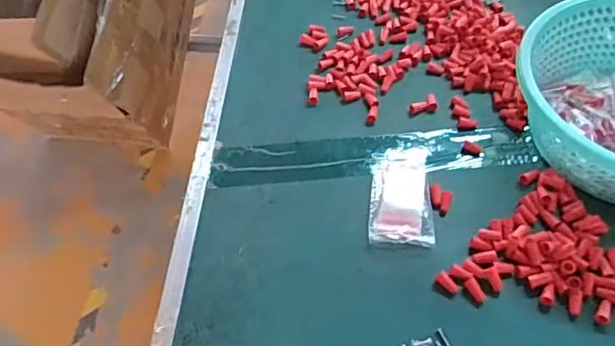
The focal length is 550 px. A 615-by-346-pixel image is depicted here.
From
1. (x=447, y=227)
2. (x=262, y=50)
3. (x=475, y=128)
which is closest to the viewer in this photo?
(x=447, y=227)

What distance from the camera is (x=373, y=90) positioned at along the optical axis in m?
0.702

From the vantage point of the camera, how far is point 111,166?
5.072ft

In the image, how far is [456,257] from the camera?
0.557 metres

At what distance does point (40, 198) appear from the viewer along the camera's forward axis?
1544 millimetres

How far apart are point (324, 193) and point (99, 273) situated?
98.2cm

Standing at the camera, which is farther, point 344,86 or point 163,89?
point 163,89

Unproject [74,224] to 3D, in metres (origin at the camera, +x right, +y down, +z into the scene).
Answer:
(-0.629, 0.140, 1.499)

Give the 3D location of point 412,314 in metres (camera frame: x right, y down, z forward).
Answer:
(0.100, 0.135, 0.531)

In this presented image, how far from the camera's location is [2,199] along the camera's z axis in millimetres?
1556

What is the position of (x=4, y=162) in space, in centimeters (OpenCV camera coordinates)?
(-87.2, -3.1, 159.3)

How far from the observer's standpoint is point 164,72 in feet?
4.858

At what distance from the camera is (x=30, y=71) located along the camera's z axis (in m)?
1.226

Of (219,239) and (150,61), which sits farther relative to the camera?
(150,61)

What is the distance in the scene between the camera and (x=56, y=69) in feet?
3.951

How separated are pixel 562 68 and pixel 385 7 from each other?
25.9 cm

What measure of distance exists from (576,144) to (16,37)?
1.132 m

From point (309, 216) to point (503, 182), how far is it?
0.711 feet

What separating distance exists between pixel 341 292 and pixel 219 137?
25.1cm

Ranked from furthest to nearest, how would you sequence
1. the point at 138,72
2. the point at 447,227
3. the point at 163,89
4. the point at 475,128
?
the point at 163,89, the point at 138,72, the point at 475,128, the point at 447,227

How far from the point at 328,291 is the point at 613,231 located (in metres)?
0.306

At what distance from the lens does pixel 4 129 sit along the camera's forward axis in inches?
63.10

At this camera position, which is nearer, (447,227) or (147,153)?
(447,227)
